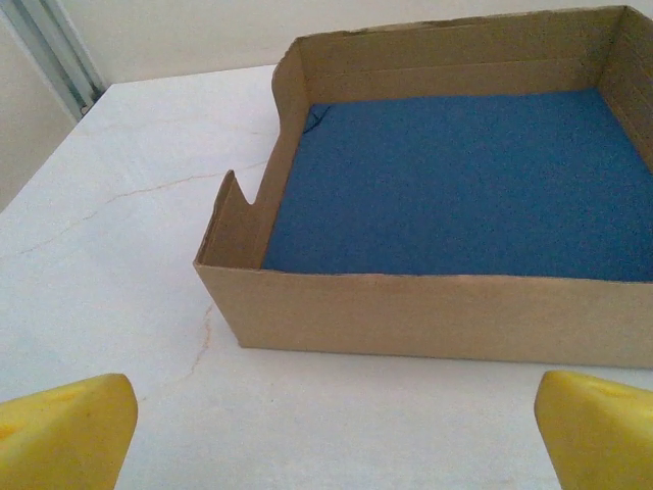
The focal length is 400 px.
### Range to the spot at <386, 63>?
28.0 centimetres or so.

### Range to the spot at <130, 308>?
20.7 centimetres or so.

### Range to the cardboard box at <429, 307>?
13.5 centimetres or so.

### Range to the spot at <242, 108>?
33.6 centimetres or so.

### Range to the spot at <622, 366>?
15.2 centimetres or so.

### Range to the spot at <404, 201>?
22.6 centimetres or so.

